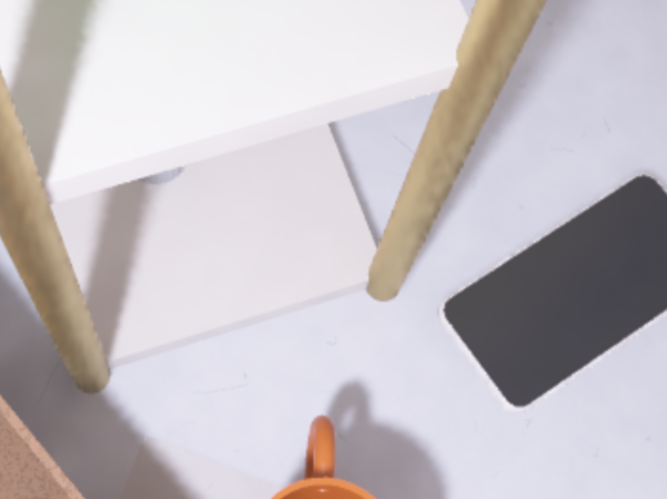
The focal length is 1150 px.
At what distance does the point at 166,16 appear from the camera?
403 mm

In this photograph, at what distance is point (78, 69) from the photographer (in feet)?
1.29

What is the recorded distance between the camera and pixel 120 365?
62.2 cm

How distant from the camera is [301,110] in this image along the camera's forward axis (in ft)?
1.30
